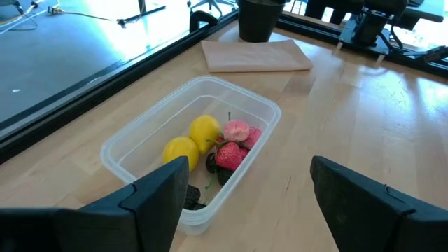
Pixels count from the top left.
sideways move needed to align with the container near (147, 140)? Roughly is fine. From here, 95 millimeters to the left.
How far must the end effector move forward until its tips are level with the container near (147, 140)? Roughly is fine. Estimated 127 millimeters.
